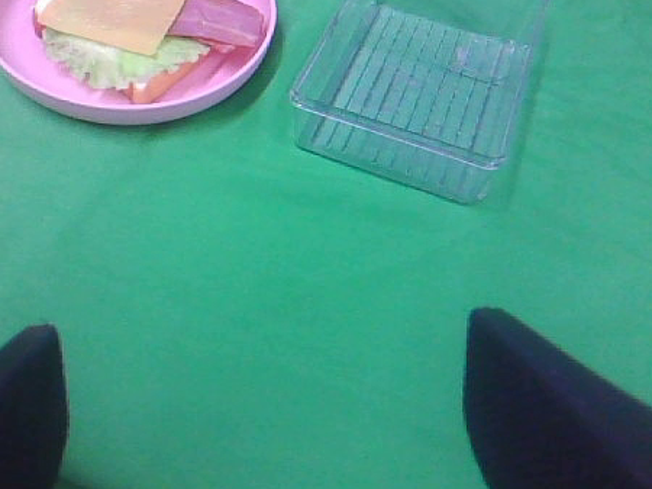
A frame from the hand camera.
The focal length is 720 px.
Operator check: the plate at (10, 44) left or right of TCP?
Left
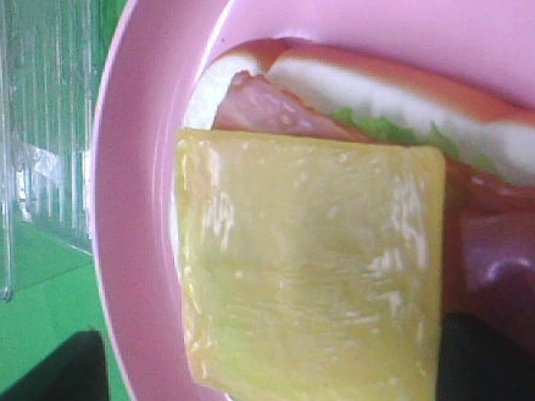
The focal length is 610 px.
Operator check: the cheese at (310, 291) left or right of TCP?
Right
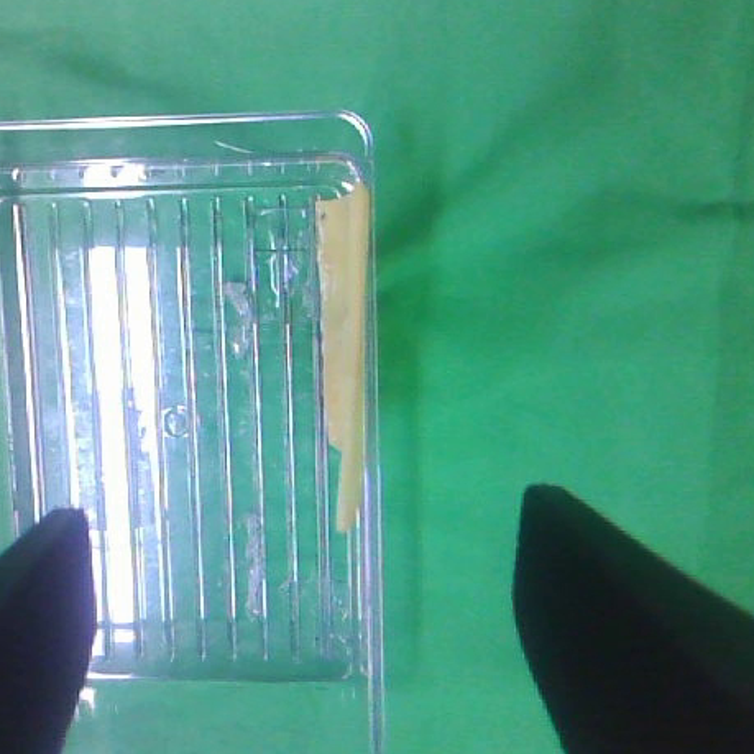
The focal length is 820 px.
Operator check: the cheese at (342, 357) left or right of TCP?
Right
